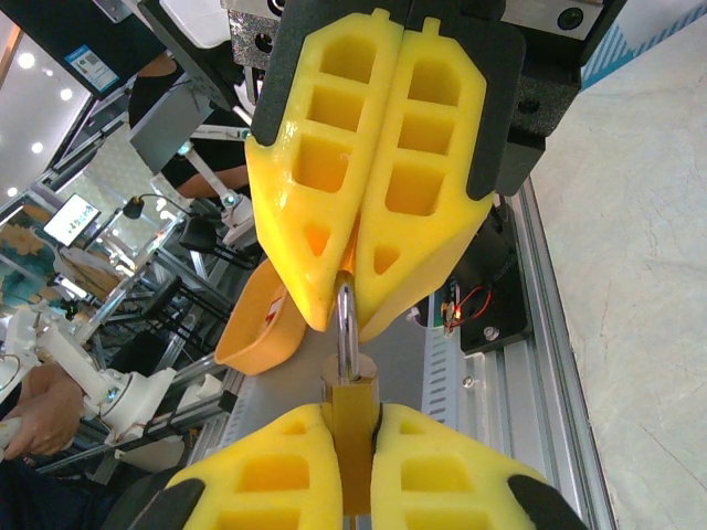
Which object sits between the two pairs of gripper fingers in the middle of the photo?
A padlock is between the upper and lower pairs of fingers.

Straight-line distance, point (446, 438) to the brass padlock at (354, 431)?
0.6 inches.

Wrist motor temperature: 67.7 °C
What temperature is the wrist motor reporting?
The wrist motor is reporting 67.7 °C.

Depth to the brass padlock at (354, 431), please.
3.1 inches.

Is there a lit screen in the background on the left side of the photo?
Yes, a bright screen is visible in the background on the left.

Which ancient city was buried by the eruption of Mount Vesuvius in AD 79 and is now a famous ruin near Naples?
Pompeii was buried by the eruption of Mount Vesuvius in AD 79.

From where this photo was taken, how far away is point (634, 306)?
13.0 inches.

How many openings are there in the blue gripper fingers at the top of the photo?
Those fingers are yellow, not blue.

